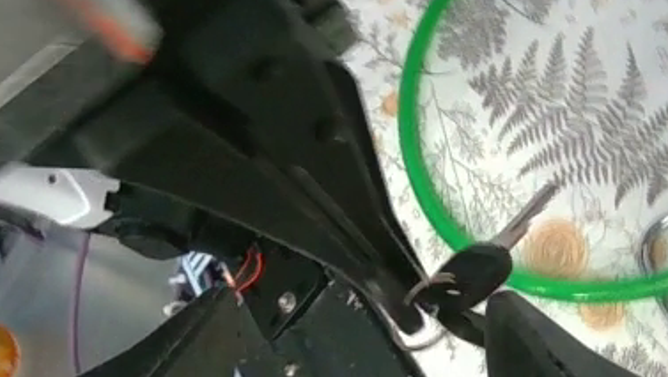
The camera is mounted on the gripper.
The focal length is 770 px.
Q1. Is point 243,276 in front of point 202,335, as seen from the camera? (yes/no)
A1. No

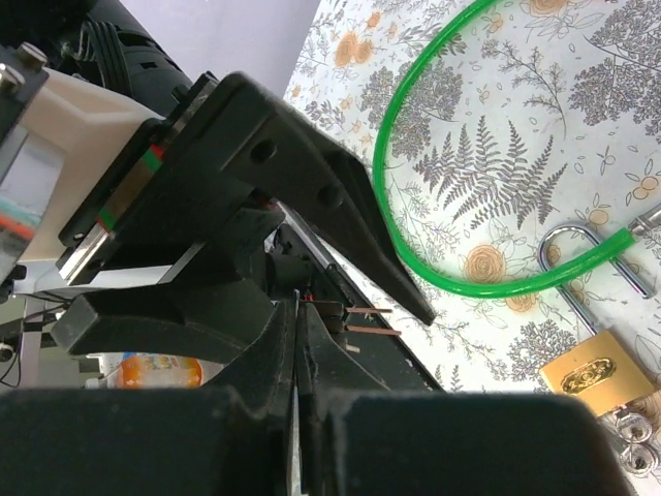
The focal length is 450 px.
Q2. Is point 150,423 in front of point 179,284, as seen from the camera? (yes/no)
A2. Yes

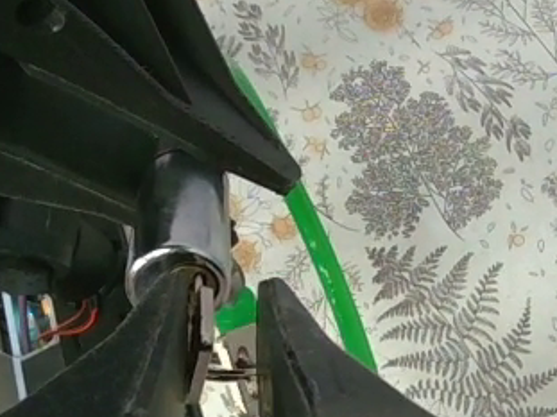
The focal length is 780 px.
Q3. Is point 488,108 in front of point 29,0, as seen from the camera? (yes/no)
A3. No

